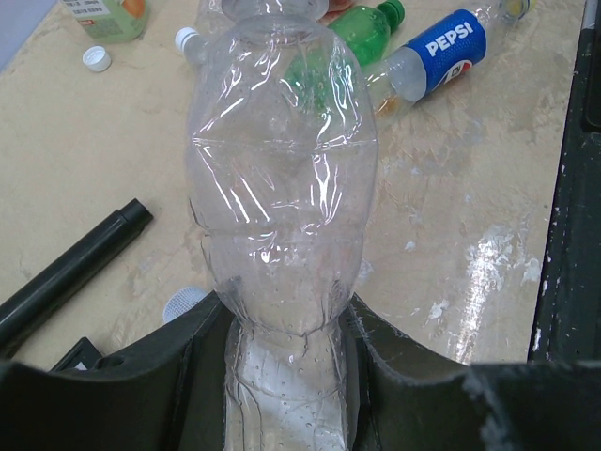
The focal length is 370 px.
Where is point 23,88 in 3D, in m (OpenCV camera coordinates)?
(-0.379, -0.187, 0.486)

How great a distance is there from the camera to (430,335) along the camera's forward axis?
0.966ft

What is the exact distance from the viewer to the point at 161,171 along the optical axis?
1.304 ft

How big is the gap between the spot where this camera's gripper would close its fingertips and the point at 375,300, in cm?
18.1

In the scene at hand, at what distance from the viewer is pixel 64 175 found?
417 millimetres

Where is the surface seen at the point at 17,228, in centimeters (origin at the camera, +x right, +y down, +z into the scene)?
(-31.9, 0.0, 39.9)

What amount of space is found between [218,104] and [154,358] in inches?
2.47

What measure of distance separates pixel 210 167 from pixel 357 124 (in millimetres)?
41

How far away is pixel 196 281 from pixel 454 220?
24.3 centimetres

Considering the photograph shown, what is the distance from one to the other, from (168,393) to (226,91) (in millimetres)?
73

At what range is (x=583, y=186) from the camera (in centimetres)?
31.8

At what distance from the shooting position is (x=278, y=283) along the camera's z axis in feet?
0.30

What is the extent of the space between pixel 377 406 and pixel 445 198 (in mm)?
298

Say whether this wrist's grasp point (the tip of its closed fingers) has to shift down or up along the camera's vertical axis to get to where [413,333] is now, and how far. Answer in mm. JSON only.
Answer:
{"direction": "down", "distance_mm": 61}

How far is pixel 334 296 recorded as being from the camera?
0.10 metres

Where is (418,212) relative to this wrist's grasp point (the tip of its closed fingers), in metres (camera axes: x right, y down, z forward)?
(0.111, -0.039, 0.187)

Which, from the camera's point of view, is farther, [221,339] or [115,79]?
[115,79]

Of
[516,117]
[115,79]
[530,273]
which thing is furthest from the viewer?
[115,79]

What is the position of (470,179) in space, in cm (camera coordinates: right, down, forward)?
(15.3, -4.5, 34.0)

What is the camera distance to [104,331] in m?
0.34

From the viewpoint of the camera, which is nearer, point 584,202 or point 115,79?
point 584,202

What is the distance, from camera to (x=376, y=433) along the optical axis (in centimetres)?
7.0

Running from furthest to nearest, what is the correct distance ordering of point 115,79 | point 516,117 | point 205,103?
point 115,79 → point 516,117 → point 205,103

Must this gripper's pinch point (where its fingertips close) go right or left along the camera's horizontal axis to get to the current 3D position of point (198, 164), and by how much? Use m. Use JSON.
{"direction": "left", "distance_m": 0.019}

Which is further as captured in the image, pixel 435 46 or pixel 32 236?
pixel 32 236

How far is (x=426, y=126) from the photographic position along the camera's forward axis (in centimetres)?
36.8

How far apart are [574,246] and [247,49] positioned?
318 millimetres
